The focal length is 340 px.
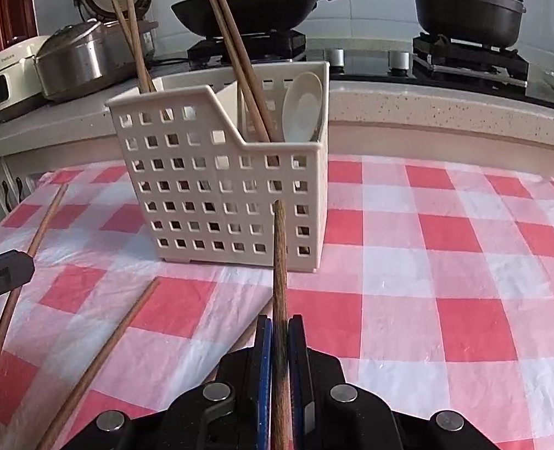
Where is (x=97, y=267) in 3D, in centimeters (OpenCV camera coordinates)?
(-17.3, 3.9, 29.3)

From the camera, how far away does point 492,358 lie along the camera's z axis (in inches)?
7.02

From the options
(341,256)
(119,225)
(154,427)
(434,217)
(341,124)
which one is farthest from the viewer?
(341,124)

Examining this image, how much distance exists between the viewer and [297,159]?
213 mm

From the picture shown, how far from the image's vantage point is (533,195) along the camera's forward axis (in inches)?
13.34

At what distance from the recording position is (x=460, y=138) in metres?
0.390

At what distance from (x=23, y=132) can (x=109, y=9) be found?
22.84 inches

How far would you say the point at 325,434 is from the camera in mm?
67

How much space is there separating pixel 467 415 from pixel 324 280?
145 mm

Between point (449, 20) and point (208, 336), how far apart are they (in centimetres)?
64.4

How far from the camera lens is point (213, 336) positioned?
0.719 feet

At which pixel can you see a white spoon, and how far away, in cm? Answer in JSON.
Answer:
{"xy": [303, 107], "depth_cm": 25.5}

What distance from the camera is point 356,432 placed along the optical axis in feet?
0.206

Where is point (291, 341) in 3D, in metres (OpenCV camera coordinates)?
(0.005, 0.037, 0.105)

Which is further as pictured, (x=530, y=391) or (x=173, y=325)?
(x=173, y=325)

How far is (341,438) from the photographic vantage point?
6.6 cm

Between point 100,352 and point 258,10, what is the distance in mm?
589

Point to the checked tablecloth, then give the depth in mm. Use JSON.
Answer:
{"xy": [469, 277], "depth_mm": 242}

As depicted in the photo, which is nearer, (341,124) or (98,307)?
(98,307)

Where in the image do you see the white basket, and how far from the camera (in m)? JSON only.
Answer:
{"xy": [222, 189], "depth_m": 0.234}
